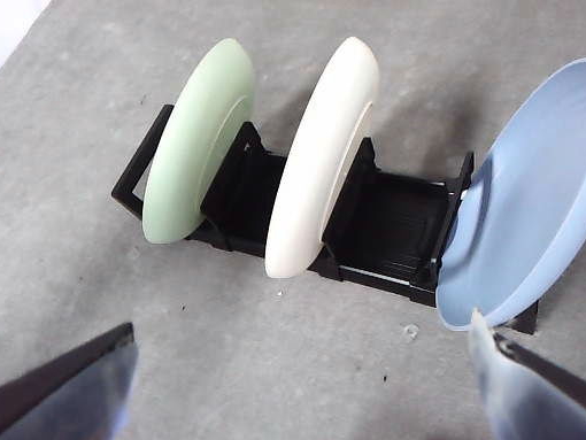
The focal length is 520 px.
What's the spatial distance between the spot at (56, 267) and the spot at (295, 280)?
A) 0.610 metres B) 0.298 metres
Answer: B
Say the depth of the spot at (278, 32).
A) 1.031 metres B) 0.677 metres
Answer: B
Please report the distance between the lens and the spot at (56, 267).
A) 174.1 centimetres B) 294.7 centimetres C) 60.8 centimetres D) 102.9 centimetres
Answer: C
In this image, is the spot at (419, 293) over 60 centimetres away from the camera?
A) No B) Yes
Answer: A
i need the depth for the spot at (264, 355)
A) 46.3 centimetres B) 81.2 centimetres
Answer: A
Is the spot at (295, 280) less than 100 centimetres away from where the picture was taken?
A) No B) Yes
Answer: B
